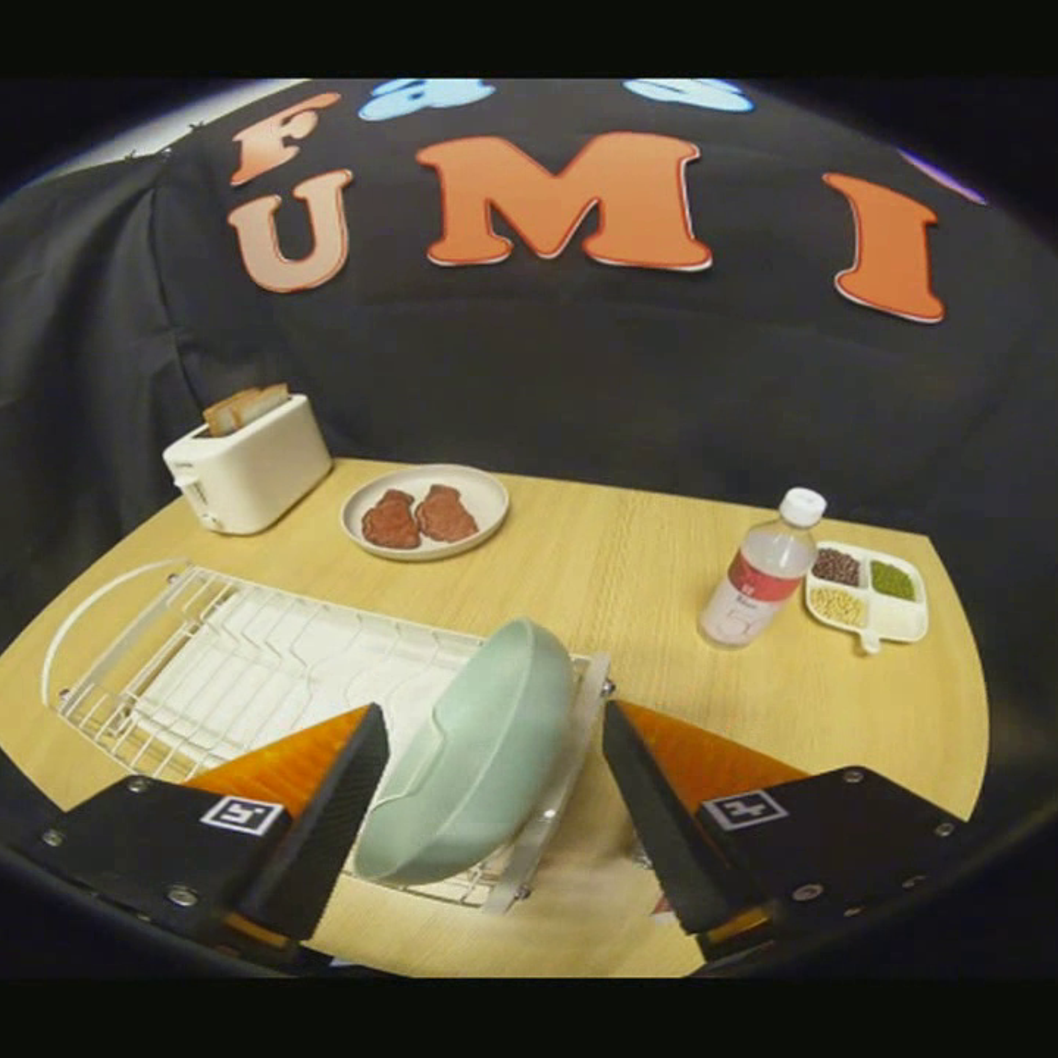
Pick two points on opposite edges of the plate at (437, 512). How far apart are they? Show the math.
True size ≈ 20.0 cm
Opposite edges: (341, 512), (506, 512)
Size in pixels = 506 - 341 = 165 px
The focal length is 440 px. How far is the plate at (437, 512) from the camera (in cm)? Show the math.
Depth = focal length × true size / size in pixels = 440 × 20.0 / 165 = 53.3 cm
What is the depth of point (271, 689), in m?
0.36
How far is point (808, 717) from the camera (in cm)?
31.0
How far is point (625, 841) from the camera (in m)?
0.26
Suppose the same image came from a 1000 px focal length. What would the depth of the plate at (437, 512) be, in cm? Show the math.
Depth = focal length × true size / size in pixels = 1000 × 20.0 / 165 = 121.2 cm
